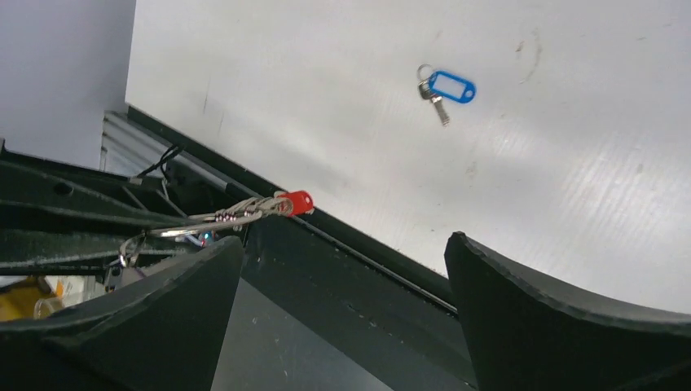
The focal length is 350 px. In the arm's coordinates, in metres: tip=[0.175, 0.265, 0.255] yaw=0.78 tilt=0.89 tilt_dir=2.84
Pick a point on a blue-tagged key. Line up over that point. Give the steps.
Blue-tagged key: pixel (450, 85)
Where the gripper would land: (466, 190)
Error right in the picture ≈ -0.019 m
Error up in the picture ≈ 0.105 m
Picture right, in the arm's axes = (cos(yaw), sin(yaw)) = (cos(0.78), sin(0.78)) = (0.711, 0.703)
Picture up, in the arm's axes = (-sin(yaw), cos(yaw)) = (-0.703, 0.711)
Move = error right × picture right + error up × picture up = -0.019 × (0.711, 0.703) + 0.105 × (-0.703, 0.711) = (-0.087, 0.061) m
Goal = tip + move = (0.175, 0.265) + (-0.087, 0.061) = (0.088, 0.326) m
Distance to move = √((-0.087)² + 0.061²) = 0.106 m
Lined up to begin with (within 0.02 m)? 0.106 ≥ 0.02, so no
